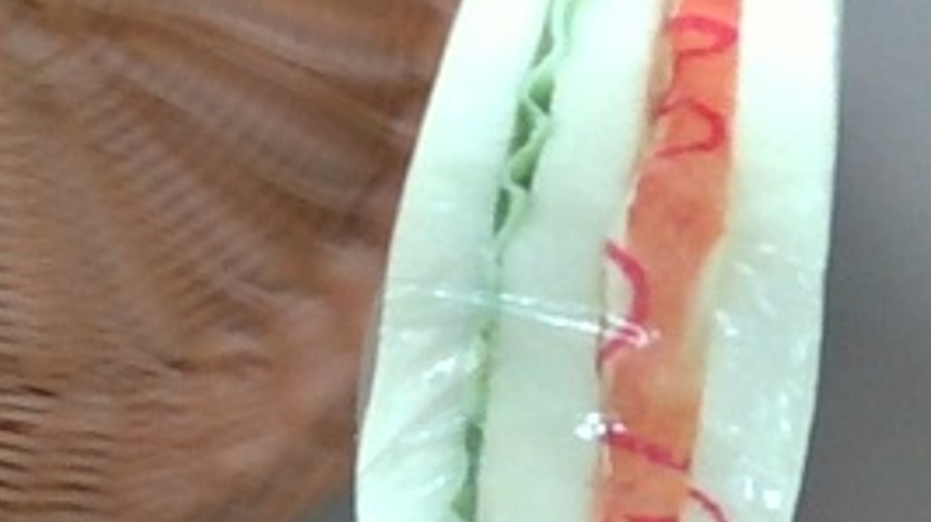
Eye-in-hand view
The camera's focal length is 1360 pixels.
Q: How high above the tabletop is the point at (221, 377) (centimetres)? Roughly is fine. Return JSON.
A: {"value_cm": 2}
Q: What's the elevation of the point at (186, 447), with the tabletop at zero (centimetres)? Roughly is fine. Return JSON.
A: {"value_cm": 4}
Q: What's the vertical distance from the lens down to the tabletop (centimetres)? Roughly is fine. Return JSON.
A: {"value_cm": 32}
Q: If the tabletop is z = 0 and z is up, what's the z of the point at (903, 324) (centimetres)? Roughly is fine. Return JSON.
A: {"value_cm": 0}
